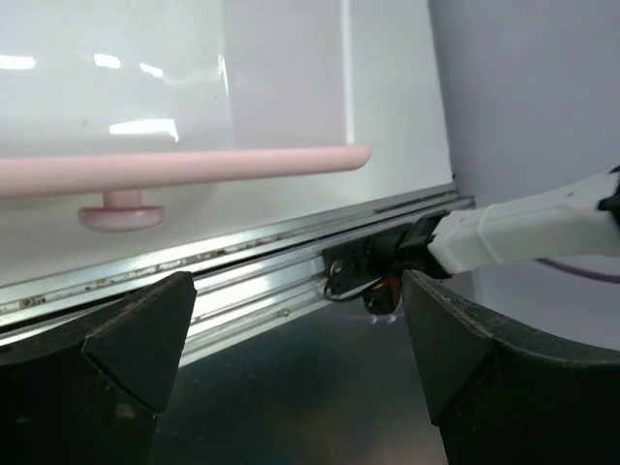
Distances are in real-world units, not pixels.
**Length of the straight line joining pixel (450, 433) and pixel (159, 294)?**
Pixel (159, 294) lies at a distance from pixel (450, 433) of about 3.7 inches.

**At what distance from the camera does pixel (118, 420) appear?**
By my estimate, pixel (118, 420) is 3.7 inches from the camera.

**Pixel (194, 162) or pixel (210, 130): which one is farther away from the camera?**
Between pixel (194, 162) and pixel (210, 130), the greater distance from the camera belongs to pixel (210, 130).

